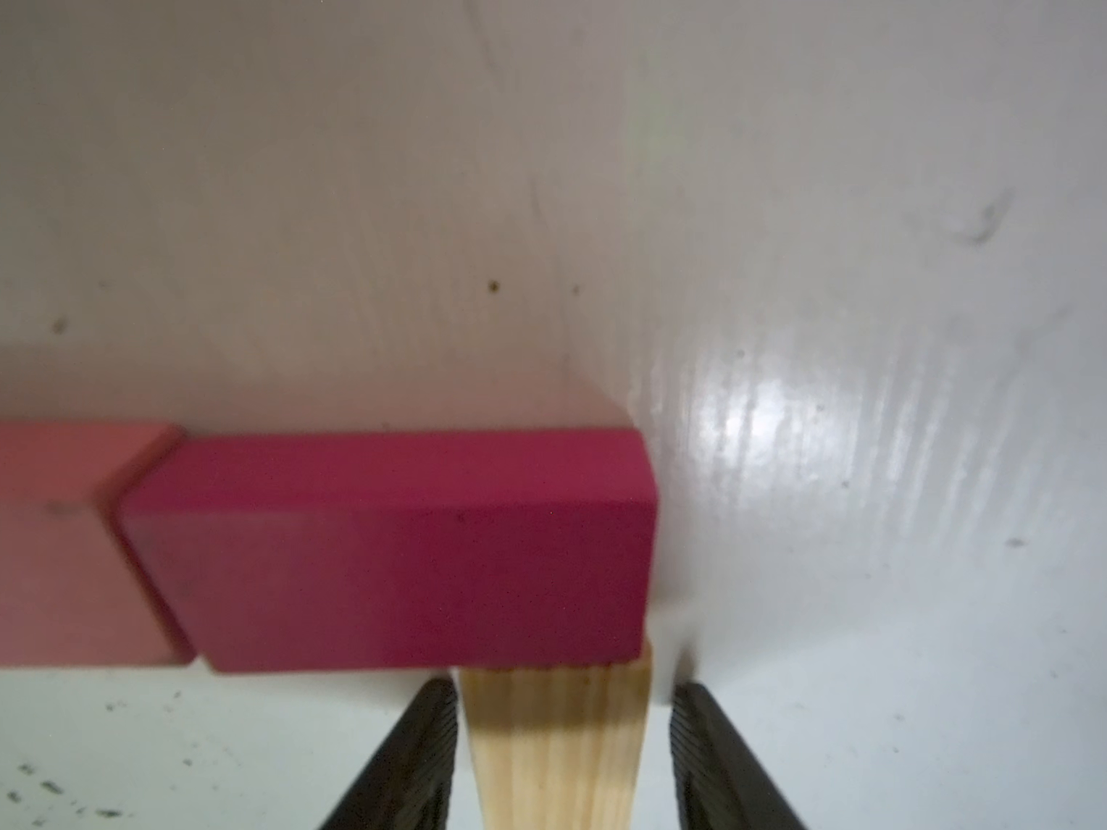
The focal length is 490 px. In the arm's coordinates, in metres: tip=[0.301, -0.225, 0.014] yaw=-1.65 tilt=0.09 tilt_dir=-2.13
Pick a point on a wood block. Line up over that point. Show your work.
Wood block: pixel (555, 759)
Spot straight below the gripper: (567, 707)
Offset right in the picture ≈ -0.004 m
Offset up in the picture ≈ 0.007 m (measured in the arm's xy plane; from this camera angle, the point appears below the landing spot)
Picture right, in the arm's axes = (cos(yaw), sin(yaw)) = (cos(-1.65), sin(-1.65)) = (-0.079, -0.997)
Picture up, in the arm's axes = (-sin(yaw), cos(yaw)) = (0.997, -0.079)
Move = offset right × picture right + offset up × picture up = -0.004 × (-0.079, -0.997) + 0.007 × (0.997, -0.079) = (0.007, 0.003) m
Goal = tip + move = (0.301, -0.225) + (0.007, 0.003) = (0.308, -0.222) m
Length of the move = √(0.007² + 0.003²) = 0.008 m
Lined up before the move (within 0.02 m)? 0.008 < 0.02, so yes
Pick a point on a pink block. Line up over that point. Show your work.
Pink block: pixel (1, 542)
Spot straight below the gripper: (567, 707)
Offset right in the picture ≈ -0.064 m
Offset up in the picture ≈ 0.056 m
Picture right, in the arm's axes = (cos(yaw), sin(yaw)) = (cos(-1.65), sin(-1.65)) = (-0.079, -0.997)
Picture up, in the arm's axes = (-sin(yaw), cos(yaw)) = (0.997, -0.079)
Move = offset right × picture right + offset up × picture up = -0.064 × (-0.079, -0.997) + 0.056 × (0.997, -0.079) = (0.061, 0.059) m
Goal = tip + move = (0.301, -0.225) + (0.061, 0.059) = (0.362, -0.166) m
Length of the move = √(0.061² + 0.059²) = 0.085 m
Lined up before the move (within 0.02 m)? 0.085 ≥ 0.02, so no
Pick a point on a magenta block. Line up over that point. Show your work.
Magenta block: pixel (400, 549)
Spot straight below the gripper: (567, 707)
Offset right in the picture ≈ -0.020 m
Offset up in the picture ≈ 0.053 m
Picture right, in the arm's axes = (cos(yaw), sin(yaw)) = (cos(-1.65), sin(-1.65)) = (-0.079, -0.997)
Picture up, in the arm's axes = (-sin(yaw), cos(yaw)) = (0.997, -0.079)
Move = offset right × picture right + offset up × picture up = -0.020 × (-0.079, -0.997) + 0.053 × (0.997, -0.079) = (0.054, 0.016) m
Goal = tip + move = (0.301, -0.225) + (0.054, 0.016) = (0.355, -0.209) m
Length of the move = √(0.054² + 0.016²) = 0.056 m
Lined up before the move (within 0.02 m)? 0.056 ≥ 0.02, so no
